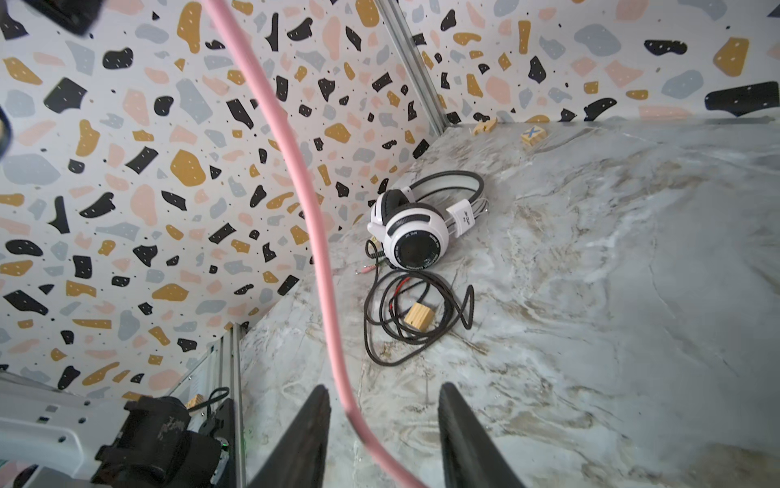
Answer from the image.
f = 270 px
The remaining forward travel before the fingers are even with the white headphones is 28.2 cm.
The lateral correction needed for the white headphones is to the right.
